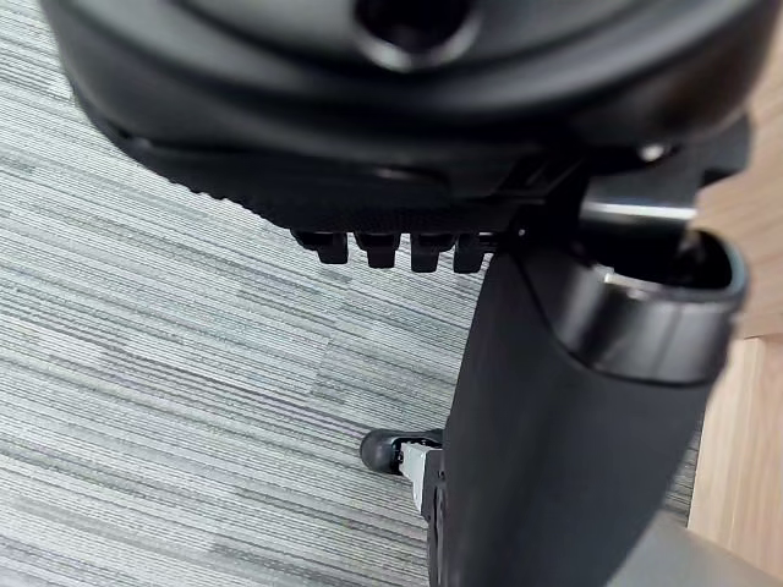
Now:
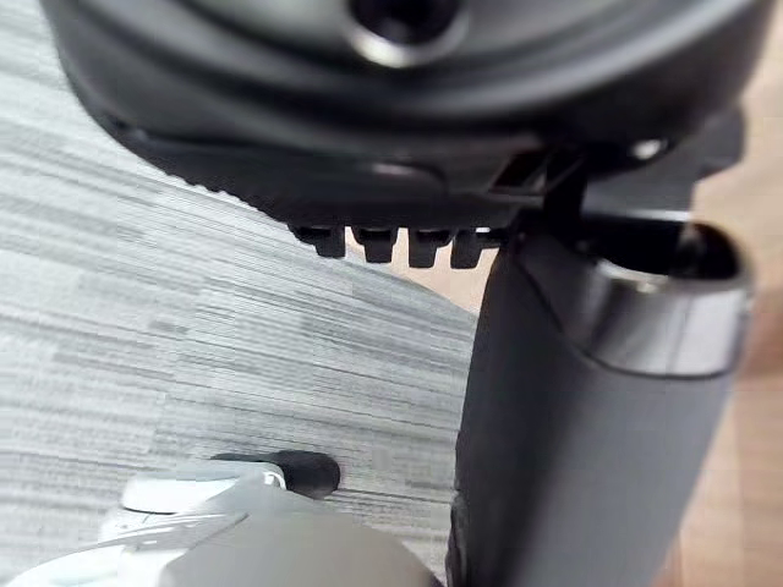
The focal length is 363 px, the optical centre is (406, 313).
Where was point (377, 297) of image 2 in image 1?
hidden
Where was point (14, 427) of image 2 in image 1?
[190, 366]
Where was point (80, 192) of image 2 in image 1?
hidden
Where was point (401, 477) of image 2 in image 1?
hidden
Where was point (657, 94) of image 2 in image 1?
on the gripper
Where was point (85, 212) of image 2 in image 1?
hidden
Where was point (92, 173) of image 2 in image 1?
hidden
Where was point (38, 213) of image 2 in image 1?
hidden
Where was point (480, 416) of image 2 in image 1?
on the gripper
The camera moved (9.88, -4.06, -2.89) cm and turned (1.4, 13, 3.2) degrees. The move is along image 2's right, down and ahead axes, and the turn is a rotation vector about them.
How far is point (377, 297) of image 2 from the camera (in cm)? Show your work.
Same point in image 1: hidden, so can't triangulate
Depth by eye ≈ 66.5 cm
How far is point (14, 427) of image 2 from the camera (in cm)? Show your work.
Same point in image 1: (190, 366)
Lens distortion: too large to triangulate
Depth by eye ≈ 45.4 cm
